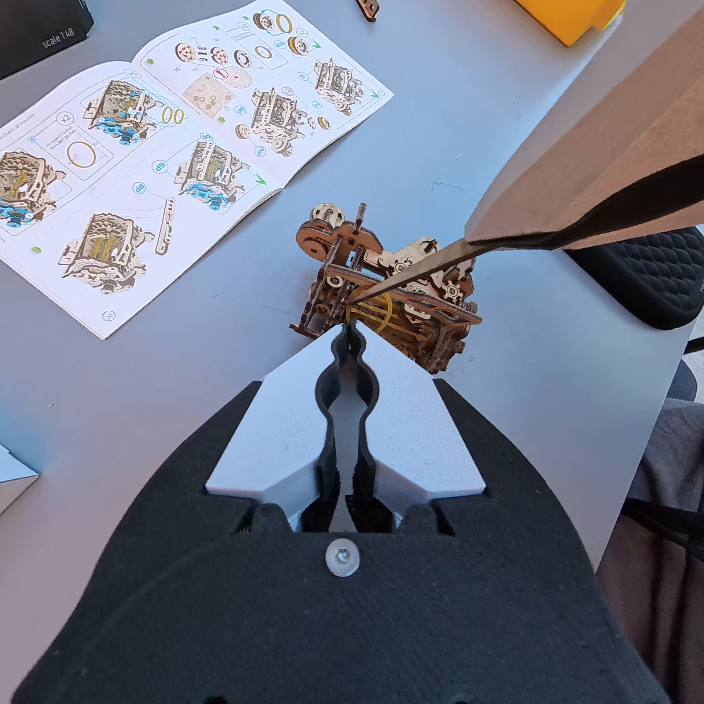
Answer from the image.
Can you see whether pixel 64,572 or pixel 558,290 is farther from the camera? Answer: pixel 558,290
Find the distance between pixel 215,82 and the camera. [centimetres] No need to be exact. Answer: about 22cm
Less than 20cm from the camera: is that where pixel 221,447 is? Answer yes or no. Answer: yes
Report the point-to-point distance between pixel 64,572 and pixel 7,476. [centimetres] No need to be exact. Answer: about 5cm
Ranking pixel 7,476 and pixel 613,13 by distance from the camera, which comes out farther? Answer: pixel 613,13
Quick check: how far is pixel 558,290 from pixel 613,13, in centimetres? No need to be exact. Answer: about 32cm
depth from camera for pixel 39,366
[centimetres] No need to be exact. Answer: about 16cm
